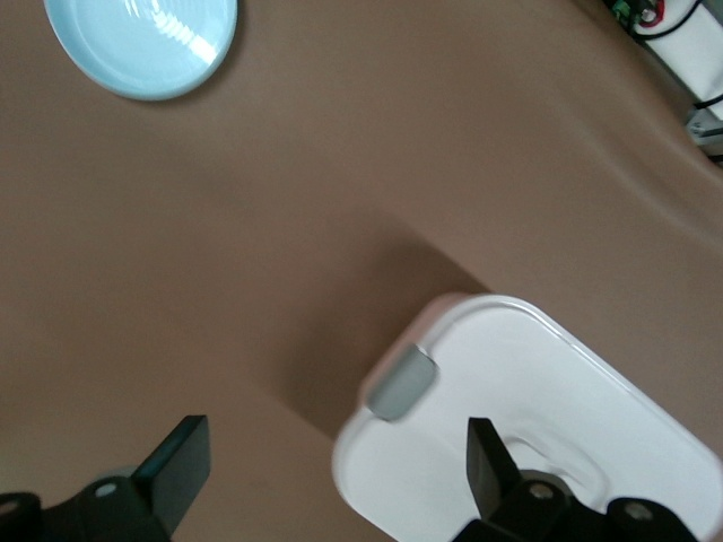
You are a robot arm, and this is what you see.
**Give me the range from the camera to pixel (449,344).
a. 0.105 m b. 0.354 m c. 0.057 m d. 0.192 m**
b.

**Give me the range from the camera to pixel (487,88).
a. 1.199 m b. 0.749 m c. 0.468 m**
c.

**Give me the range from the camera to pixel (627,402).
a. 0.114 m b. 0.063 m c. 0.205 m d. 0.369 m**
d.

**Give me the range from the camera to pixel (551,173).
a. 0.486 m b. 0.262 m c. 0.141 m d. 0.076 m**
a.

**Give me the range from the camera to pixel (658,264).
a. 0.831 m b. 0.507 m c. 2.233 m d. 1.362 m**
b.

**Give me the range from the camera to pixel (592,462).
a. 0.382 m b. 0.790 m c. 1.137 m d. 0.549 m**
a.

